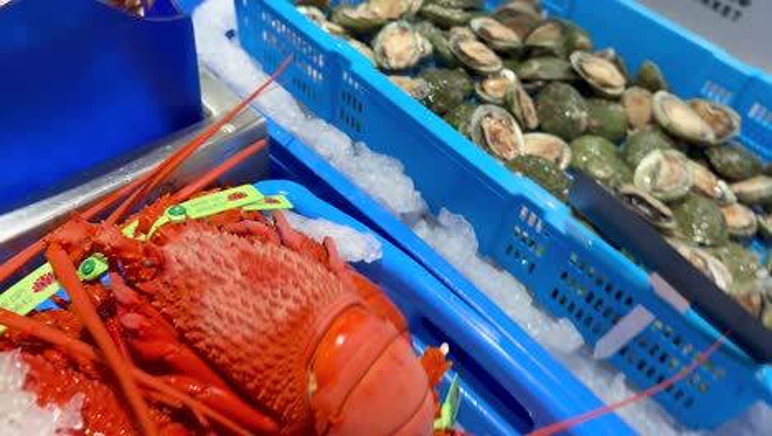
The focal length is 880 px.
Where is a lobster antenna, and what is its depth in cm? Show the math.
Pixel: (190, 149)
Edge pixels: (106, 222), (291, 60)
Size in pixels = sqrt((291 - 106)**2 + (222 - 60)**2) = 246 px
Actual size ~ 22.0 cm
Distance from the camera = focal length * actual size / size in pixels = 880 * 22.0 / 246 = 78.7 cm
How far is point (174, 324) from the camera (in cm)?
71.6
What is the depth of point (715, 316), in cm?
84.2
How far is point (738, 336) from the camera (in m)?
0.830
